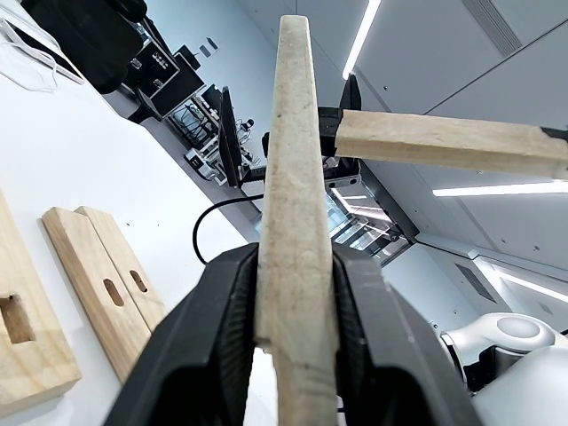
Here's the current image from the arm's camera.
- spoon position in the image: can't see any spoon
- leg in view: yes
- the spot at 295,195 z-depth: 4 inches
